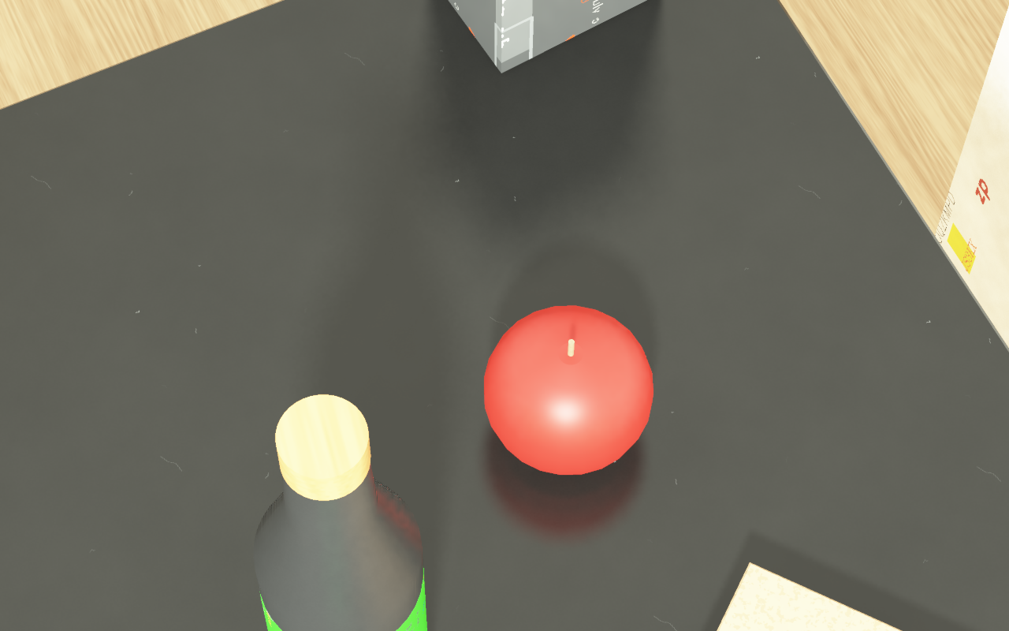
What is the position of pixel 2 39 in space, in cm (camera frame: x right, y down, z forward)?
(-44.8, -24.6, 215.8)

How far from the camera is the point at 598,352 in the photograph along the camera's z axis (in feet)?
3.22

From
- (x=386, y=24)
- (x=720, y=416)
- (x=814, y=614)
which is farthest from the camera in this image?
(x=386, y=24)

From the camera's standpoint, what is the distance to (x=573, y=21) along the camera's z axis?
1121mm

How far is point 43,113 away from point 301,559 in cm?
36.4

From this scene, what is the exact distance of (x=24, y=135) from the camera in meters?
1.10

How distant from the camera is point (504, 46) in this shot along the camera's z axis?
3.622ft

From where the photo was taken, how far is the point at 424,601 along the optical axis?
89.7cm

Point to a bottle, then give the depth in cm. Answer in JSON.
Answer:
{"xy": [336, 532], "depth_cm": 80.8}

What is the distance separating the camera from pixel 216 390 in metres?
1.04

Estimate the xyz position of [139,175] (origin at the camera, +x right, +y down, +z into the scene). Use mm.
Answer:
(-165, -63, 1095)

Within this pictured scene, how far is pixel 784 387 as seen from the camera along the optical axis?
1046mm

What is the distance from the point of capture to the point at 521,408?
0.98m

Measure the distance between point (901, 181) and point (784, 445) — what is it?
1097 millimetres

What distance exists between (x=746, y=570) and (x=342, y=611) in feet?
0.69

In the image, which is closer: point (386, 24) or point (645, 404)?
point (645, 404)

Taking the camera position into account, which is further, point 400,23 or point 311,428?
point 400,23

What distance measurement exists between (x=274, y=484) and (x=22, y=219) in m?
0.18
